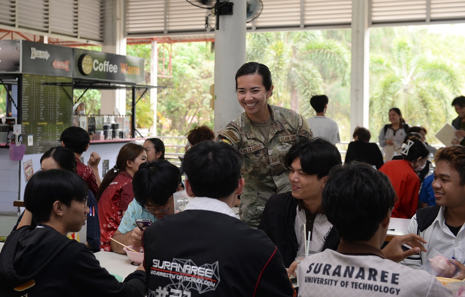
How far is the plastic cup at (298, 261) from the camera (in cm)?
221.7
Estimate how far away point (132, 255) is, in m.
2.607
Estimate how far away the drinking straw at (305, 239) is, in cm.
232.0
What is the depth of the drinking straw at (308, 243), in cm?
221.1
